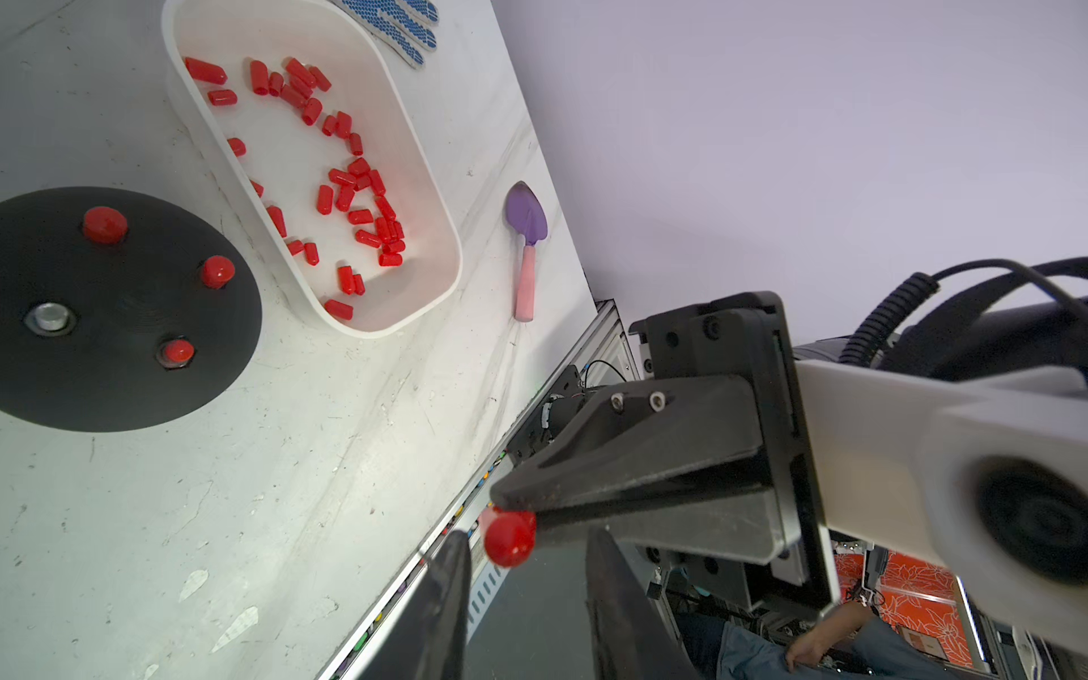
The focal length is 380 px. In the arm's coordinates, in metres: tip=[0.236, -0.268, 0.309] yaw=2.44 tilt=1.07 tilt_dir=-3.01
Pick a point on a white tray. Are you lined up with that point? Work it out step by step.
White tray: at (221, 32)
Where the gripper would land if lowered vertically: (529, 550)
Error right in the image ≈ -0.052 m
Error up in the image ≈ 0.297 m
Image right, in the arm's axes = (cos(yaw), sin(yaw)) = (cos(2.44), sin(2.44)) = (-0.764, 0.645)
Image up, in the arm's axes = (-sin(yaw), cos(yaw)) = (-0.645, -0.764)
Move = error right * image right + error up * image up = -0.052 * (-0.764, 0.645) + 0.297 * (-0.645, -0.764) = (-0.152, -0.260) m
New position = tip + move = (0.236, -0.268) + (-0.152, -0.260) = (0.084, -0.528) m
Length of the move = sqrt((-0.152)^2 + (-0.260)^2) = 0.301 m
Lined up (within 0.02 m)? 0.301 >= 0.02, so no
